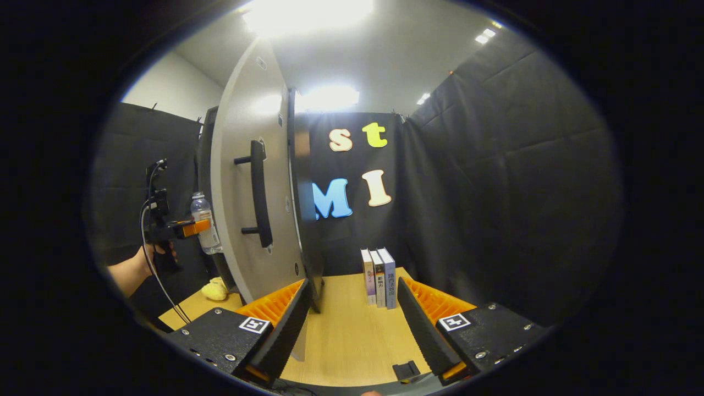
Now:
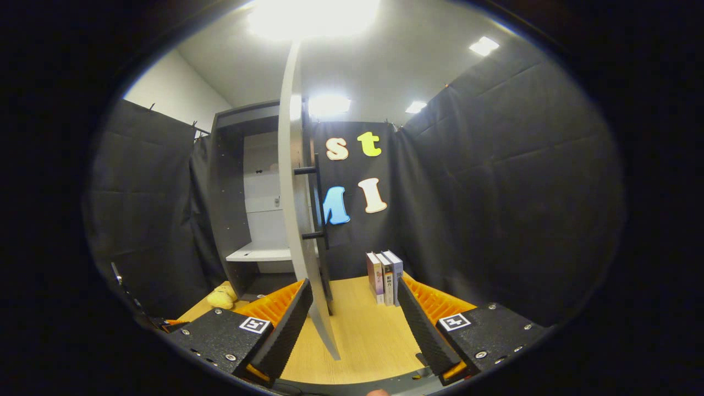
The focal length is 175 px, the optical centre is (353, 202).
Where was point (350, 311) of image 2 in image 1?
[341, 312]
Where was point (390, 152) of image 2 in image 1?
[396, 143]
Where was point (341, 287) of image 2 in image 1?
[334, 286]
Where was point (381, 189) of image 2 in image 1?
[386, 181]
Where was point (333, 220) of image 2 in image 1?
[335, 213]
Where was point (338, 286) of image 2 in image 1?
[331, 284]
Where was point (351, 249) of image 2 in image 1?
[351, 245]
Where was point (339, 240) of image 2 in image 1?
[339, 235]
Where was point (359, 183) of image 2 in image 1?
[363, 175]
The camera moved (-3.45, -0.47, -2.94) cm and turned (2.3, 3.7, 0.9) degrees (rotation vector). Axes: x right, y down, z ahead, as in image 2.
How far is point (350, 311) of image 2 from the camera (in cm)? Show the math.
Same point in image 1: (341, 312)
Lens distortion: too large to triangulate
Estimated depth: about 32.3 cm
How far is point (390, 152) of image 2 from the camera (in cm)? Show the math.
Same point in image 1: (396, 143)
Lens distortion: too large to triangulate
Estimated depth: about 79.9 cm
